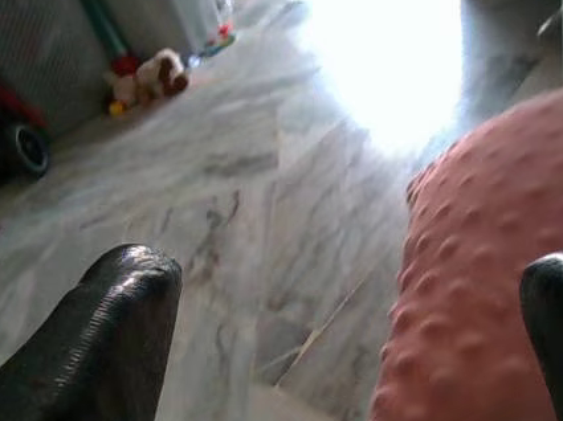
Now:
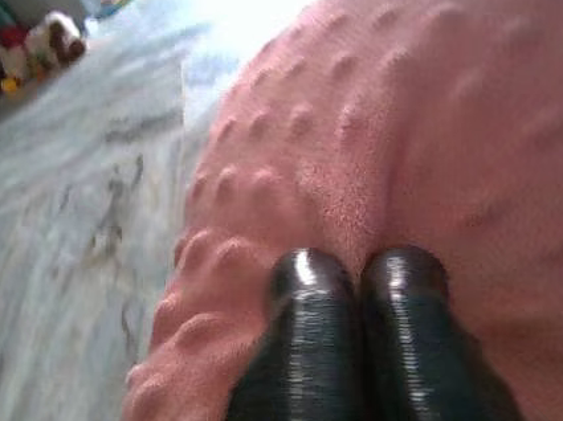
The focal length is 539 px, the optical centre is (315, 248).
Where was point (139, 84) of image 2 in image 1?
[238, 124]
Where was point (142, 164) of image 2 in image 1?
[239, 200]
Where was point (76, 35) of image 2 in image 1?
[181, 70]
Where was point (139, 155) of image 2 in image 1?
[237, 191]
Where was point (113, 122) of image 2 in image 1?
[212, 156]
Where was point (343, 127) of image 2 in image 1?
out of view
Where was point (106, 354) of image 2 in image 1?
[201, 366]
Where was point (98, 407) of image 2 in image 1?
[193, 412]
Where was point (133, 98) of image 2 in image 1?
[232, 136]
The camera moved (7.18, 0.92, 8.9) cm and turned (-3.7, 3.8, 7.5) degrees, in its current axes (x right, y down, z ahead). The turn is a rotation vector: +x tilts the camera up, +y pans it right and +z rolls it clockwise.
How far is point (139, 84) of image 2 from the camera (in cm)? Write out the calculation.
In image 1: (238, 124)
Lens distortion: small
Without the rotation = (238, 124) rotated by (3.7, -3.8, -7.5) degrees = (181, 99)
Disparity in x = 181 − 139 = 42 px
Pixels from centre = 181 − 315 = -134 px
Depth = (focal length × move right − pixels from centre × move ahead) ÷ disparity = (539 × 7.18 − (-134) × 8.9) ÷ 42 = (3870.02 − (-1192.6)) ÷ 42 = 5062.62 ÷ 42 = 120.5 cm
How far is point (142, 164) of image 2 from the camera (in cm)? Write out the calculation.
In image 1: (239, 200)
Lens distortion: small
Without the rotation = (239, 200) rotated by (3.7, -3.8, -7.5) degrees = (193, 177)
Disparity in x = 193 − 142 = 51 px
Pixels from centre = 193 − 315 = -122 px
Depth = (focal length × move right − pixels from centre × move ahead) ÷ disparity = (539 × 7.18 − (-122) × 8.9) ÷ 51 = (3870.02 − (-1085.8)) ÷ 51 = 4955.82 ÷ 51 = 97.2 cm
